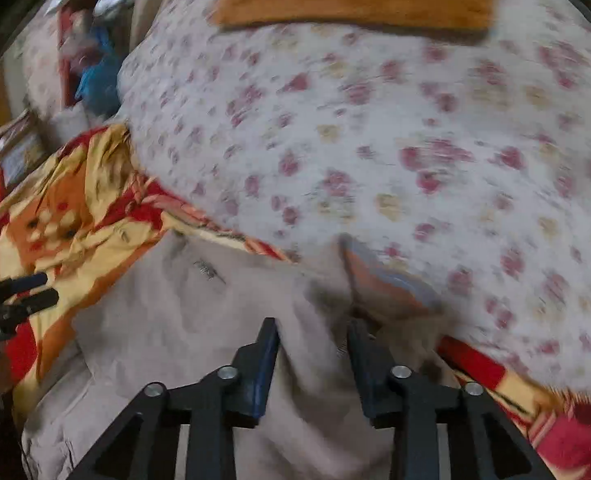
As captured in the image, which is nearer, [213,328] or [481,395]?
[481,395]

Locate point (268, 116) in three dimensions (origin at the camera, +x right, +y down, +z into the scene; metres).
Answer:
(-0.037, -0.166, 0.306)

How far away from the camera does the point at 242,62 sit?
0.315 meters

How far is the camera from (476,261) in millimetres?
200

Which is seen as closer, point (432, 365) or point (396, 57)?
point (432, 365)

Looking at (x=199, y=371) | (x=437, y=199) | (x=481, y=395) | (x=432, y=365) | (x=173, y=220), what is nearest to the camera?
(x=481, y=395)

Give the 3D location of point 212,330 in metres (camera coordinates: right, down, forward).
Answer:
(-0.085, 0.089, 0.230)

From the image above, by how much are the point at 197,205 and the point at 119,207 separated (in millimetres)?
201

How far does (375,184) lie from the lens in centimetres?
24.8

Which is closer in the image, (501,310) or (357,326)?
(357,326)

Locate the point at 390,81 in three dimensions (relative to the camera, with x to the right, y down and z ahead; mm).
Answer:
(103, -182, 227)

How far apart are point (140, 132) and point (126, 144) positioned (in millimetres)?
45

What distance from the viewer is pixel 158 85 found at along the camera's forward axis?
44.6 centimetres

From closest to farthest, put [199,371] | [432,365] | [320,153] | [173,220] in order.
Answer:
[432,365] → [199,371] → [320,153] → [173,220]

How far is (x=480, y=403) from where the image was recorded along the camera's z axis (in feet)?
0.167

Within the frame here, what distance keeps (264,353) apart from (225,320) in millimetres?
161

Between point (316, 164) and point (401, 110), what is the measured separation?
0.380ft

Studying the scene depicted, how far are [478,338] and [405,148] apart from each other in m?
0.222

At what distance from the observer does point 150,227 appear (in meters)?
0.384

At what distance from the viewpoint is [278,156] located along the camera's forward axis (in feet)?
0.990

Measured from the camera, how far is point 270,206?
0.315 meters

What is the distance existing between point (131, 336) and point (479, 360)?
0.379m

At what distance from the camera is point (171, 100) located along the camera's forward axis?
0.422m
